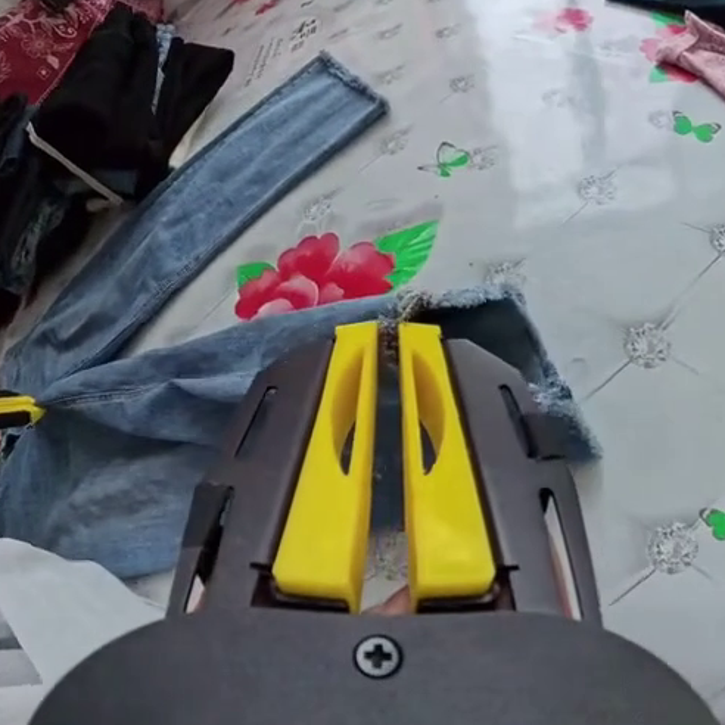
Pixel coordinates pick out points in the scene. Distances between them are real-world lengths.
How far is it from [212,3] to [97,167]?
1.041 metres

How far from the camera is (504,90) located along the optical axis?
1.211 feet

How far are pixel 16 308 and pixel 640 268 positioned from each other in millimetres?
1260

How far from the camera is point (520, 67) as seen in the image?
0.370 m

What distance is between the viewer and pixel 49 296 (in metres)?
0.740

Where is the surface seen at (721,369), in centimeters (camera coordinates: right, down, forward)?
(23.7, 0.8, 21.2)

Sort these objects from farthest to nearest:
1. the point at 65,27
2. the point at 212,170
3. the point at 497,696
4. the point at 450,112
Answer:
the point at 65,27, the point at 212,170, the point at 450,112, the point at 497,696

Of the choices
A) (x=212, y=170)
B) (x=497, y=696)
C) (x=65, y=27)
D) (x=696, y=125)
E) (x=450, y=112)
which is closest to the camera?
(x=497, y=696)

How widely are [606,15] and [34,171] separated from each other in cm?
95.6

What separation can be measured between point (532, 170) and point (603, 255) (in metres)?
0.108

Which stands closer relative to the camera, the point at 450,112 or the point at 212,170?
the point at 450,112

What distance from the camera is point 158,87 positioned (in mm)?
552

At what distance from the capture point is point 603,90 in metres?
0.315

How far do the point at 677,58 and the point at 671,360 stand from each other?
0.330 meters

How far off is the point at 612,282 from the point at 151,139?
2.162 feet

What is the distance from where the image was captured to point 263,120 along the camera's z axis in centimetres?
54.0

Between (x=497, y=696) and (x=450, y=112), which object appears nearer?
(x=497, y=696)

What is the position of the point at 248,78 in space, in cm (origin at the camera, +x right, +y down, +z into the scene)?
(-21.9, -53.6, 65.5)

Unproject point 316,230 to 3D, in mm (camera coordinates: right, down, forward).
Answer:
(-49, -139, 420)

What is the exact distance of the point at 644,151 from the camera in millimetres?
279

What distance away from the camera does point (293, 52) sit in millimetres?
615

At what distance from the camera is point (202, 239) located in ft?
1.647

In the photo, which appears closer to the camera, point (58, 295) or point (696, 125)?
point (696, 125)
